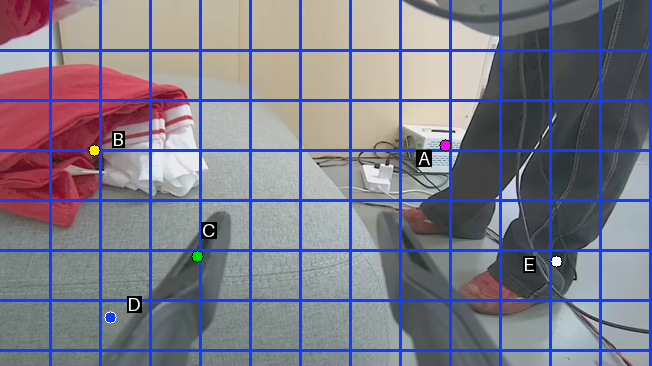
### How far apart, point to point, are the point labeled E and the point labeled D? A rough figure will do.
86 cm

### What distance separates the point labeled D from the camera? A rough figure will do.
20 cm

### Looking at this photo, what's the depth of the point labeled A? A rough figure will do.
170 cm

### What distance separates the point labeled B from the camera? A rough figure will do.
27 cm

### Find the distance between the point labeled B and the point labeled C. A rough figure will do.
23 cm

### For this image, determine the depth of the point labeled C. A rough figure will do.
9 cm

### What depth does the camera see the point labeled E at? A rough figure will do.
79 cm

